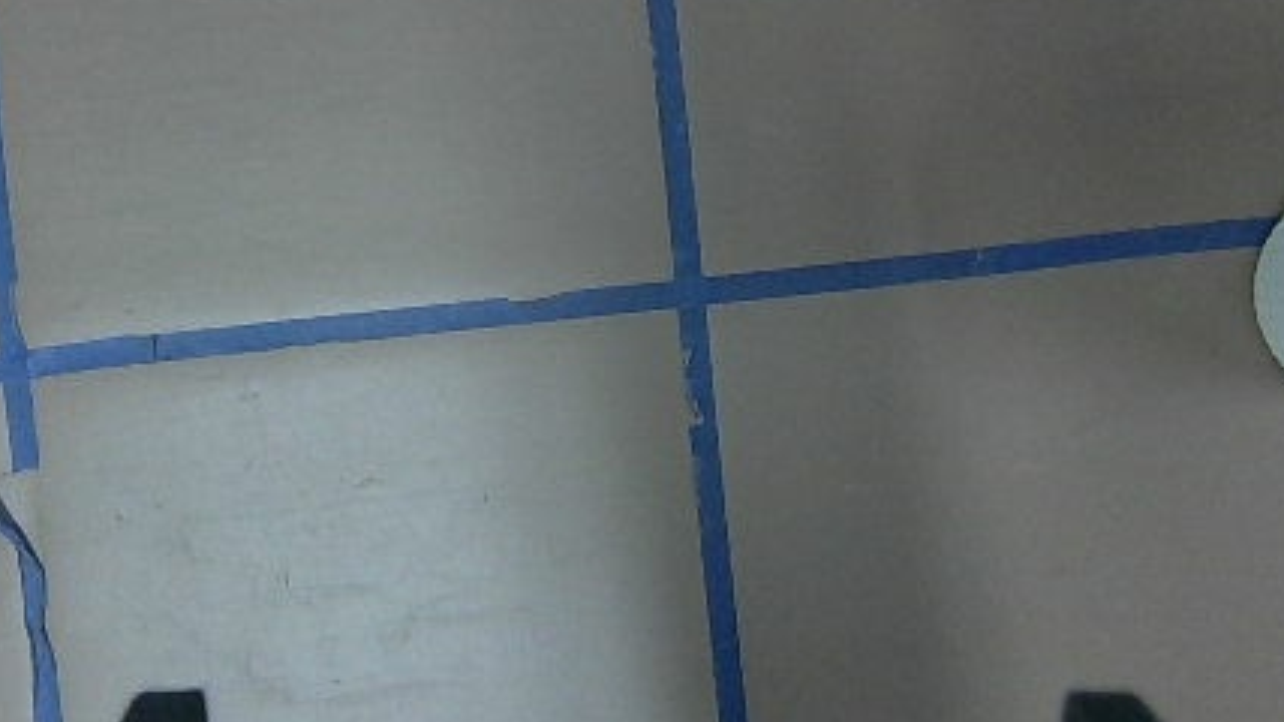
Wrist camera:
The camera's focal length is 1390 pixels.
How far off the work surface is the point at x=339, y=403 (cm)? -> 0
